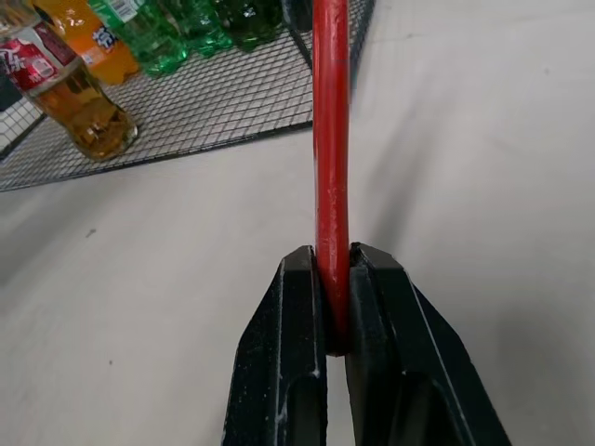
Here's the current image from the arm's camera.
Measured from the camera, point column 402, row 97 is 8 inches away.
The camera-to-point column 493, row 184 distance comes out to 6 inches.
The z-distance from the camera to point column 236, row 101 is 11 inches.
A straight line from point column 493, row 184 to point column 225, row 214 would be 5 inches long.
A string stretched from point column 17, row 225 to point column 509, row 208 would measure 15 inches.
